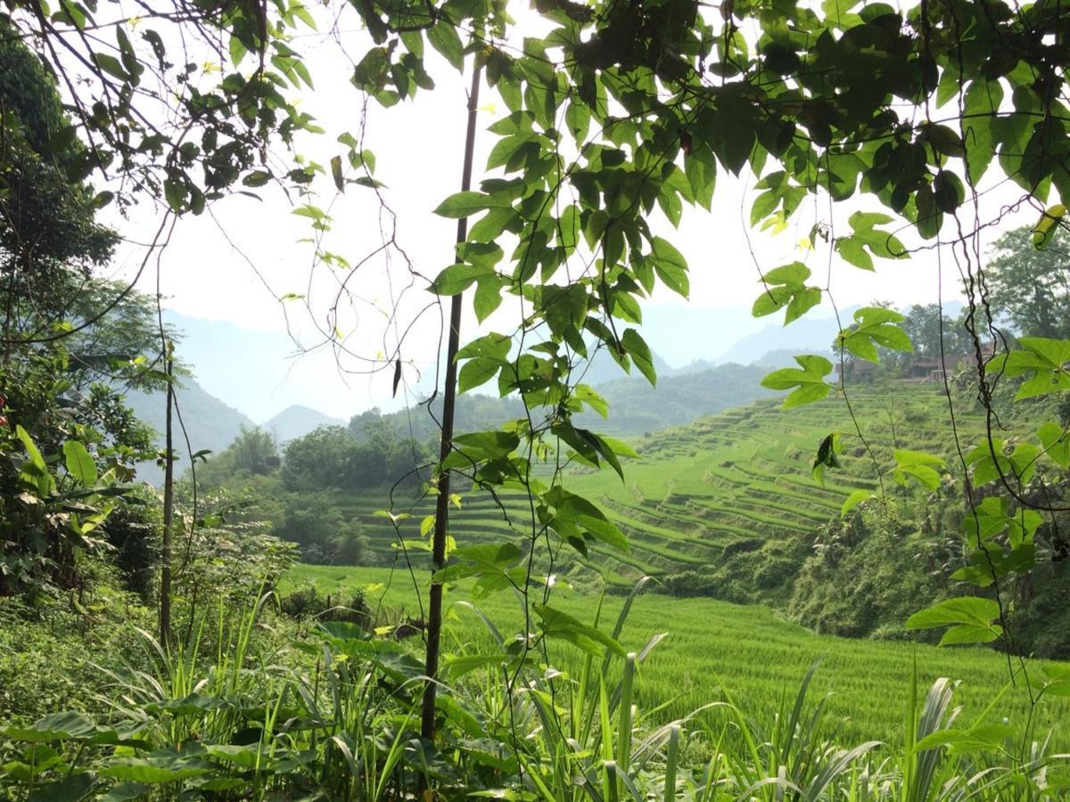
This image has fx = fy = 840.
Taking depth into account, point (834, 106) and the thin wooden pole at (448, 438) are 1.97 m apart.
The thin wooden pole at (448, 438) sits 3.35 m from the camera.
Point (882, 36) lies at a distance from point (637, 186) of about 1.09 m.
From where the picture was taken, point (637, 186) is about 3.22 m away.
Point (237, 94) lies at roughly 3.42 m from the camera.
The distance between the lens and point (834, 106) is 3.20 m.
